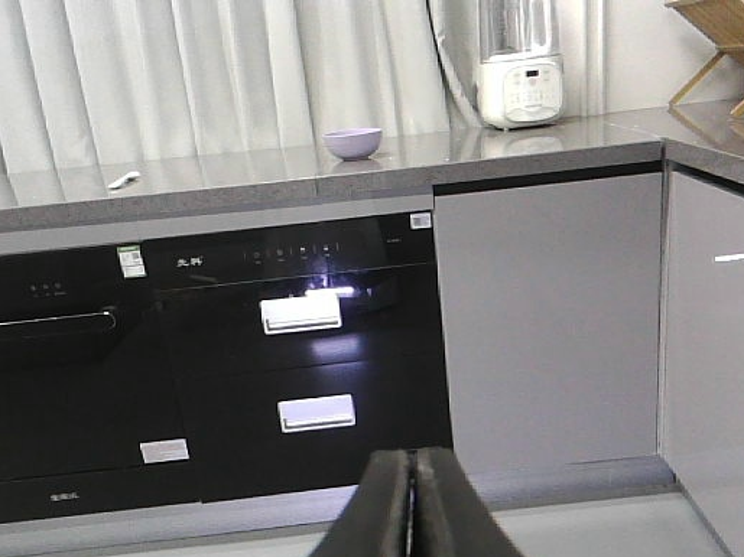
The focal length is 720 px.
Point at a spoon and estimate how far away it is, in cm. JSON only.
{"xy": [123, 179], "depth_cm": 155.8}
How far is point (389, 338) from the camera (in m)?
1.528
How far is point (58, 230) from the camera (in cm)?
141.6
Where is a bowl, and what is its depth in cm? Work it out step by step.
Position in the image: (353, 142)
Edges: (325, 147), (380, 142)
Size in pixels = √((380 - 325)² + (147 - 142)²) = 55 px
Actual size ≈ 11.7 cm
Distance from the camera = focal length × actual size / size in pixels = 720 × 11.7 / 55 = 153.2 cm
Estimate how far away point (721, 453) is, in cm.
129.8
